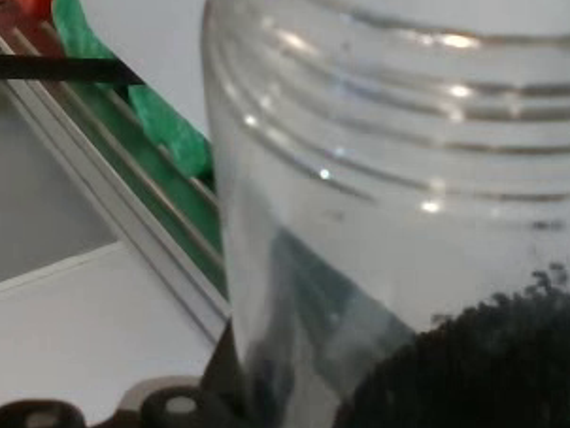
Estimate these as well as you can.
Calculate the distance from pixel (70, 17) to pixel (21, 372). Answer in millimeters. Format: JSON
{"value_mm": 297}
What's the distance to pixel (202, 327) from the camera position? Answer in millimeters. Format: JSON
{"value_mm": 735}
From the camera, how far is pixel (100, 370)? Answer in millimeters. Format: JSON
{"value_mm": 741}
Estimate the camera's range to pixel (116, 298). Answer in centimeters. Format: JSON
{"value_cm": 80}
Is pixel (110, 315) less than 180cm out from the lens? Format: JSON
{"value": true}
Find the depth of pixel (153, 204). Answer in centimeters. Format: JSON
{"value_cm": 77}
